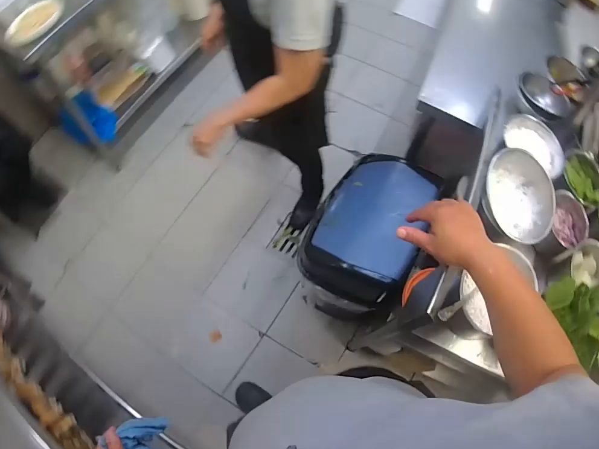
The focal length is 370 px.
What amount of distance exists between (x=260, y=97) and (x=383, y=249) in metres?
0.462

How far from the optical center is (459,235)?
0.486 meters

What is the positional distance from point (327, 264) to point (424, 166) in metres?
0.409

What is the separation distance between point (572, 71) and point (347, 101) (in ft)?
4.093

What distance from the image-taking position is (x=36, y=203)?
159.1 cm

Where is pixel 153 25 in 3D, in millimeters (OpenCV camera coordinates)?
(-755, -1055, 1667)

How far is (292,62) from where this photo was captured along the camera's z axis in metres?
0.684

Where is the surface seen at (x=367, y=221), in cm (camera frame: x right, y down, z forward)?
(17.5, -0.6, 95.2)

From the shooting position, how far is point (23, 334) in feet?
3.715

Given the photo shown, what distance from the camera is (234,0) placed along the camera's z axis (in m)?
0.710

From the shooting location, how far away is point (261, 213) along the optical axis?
1670 millimetres

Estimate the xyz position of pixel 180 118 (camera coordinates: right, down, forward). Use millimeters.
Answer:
(-618, -552, 1816)

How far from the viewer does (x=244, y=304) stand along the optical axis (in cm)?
152.5

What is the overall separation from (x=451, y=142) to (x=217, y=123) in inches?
24.06

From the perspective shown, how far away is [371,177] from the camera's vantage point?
104.5cm

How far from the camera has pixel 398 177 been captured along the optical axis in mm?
1003
